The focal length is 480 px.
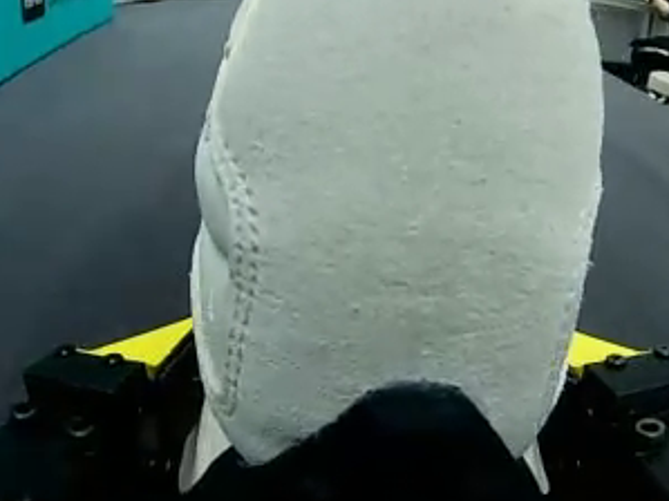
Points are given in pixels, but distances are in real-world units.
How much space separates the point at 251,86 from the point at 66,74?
444 mm

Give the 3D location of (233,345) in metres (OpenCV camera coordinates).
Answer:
(-0.015, 0.014, 0.068)

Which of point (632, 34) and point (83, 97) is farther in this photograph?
point (632, 34)

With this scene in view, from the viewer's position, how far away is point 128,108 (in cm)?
32.1

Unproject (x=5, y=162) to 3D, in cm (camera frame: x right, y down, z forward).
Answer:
(-21.0, -4.3, 24.4)

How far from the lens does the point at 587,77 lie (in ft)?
0.18

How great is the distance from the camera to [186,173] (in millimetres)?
245

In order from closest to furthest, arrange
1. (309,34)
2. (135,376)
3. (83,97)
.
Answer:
(309,34) → (135,376) → (83,97)

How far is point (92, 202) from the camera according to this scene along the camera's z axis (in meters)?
0.22

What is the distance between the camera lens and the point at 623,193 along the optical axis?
0.23 m

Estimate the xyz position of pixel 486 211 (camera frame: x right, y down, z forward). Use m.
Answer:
(0.019, -0.005, 0.058)

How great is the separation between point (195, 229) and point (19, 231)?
0.09 m

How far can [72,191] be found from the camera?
0.22 meters

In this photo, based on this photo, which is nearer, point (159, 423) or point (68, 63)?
point (159, 423)

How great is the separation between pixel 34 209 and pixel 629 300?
10.94 inches

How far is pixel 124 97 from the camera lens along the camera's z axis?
0.34 m

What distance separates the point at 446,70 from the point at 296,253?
0.03 metres

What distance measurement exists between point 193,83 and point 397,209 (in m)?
0.36

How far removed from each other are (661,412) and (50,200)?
0.847 ft

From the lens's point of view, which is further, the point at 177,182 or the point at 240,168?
the point at 177,182

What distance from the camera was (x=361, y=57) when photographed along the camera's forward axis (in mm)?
55

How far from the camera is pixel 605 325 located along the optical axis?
0.515ft

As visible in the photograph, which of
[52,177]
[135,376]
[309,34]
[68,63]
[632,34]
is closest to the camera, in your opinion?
[309,34]
